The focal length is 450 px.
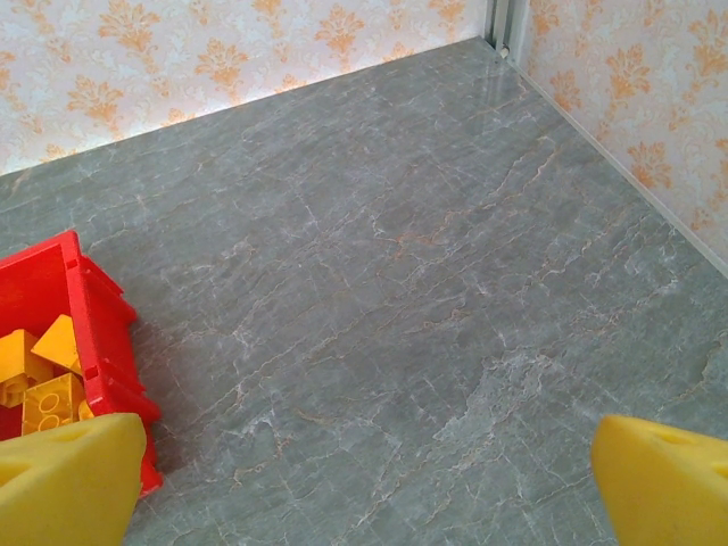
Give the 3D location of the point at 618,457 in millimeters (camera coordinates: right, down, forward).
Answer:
(48, 37, 85)

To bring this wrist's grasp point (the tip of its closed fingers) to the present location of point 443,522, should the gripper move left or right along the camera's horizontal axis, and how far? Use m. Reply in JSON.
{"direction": "right", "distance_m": 0.043}

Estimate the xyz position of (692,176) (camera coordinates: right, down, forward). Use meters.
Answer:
(0.291, -0.083, 0.395)

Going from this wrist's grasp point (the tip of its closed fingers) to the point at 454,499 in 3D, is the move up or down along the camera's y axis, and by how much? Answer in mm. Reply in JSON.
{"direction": "down", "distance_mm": 102}

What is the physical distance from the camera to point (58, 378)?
30.3 cm

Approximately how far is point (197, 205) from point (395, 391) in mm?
264

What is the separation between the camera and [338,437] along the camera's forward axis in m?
0.289

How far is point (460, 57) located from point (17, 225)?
509mm

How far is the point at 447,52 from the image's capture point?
53.2cm

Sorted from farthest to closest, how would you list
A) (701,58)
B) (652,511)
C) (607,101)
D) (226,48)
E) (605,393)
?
(226,48), (607,101), (701,58), (605,393), (652,511)

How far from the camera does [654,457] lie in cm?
7.5

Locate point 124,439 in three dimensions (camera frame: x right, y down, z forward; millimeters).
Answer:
(-47, 33, 86)

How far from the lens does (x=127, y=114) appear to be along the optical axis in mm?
509

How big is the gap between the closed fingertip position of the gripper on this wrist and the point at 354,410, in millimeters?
213

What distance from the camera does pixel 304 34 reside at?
20.03 inches

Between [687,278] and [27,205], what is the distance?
23.80 inches

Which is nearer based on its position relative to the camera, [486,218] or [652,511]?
[652,511]

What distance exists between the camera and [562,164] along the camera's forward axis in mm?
408

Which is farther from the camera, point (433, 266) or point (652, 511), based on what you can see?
point (433, 266)

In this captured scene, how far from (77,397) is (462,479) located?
0.260 meters

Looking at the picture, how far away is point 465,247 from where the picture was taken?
0.365 m

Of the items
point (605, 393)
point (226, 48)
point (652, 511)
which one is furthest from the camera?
point (226, 48)

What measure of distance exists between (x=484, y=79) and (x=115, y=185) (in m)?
0.413

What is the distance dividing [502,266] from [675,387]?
13.8 centimetres

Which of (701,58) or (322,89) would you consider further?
(322,89)

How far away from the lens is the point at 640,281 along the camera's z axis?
1.087ft

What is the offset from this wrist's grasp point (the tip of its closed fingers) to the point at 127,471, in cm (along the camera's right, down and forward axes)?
(-4.8, 0.5, -0.6)
